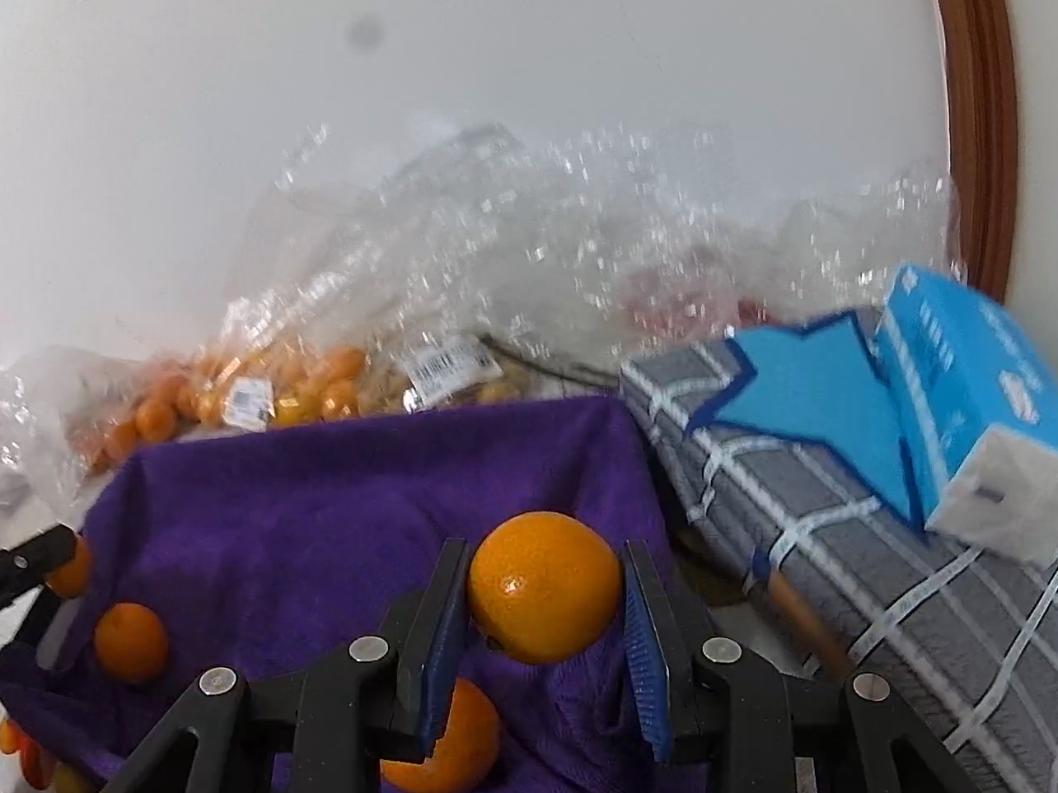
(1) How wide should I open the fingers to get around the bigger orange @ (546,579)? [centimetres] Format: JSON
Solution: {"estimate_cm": 3.1}
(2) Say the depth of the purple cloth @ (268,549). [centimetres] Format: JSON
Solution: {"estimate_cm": 23.0}
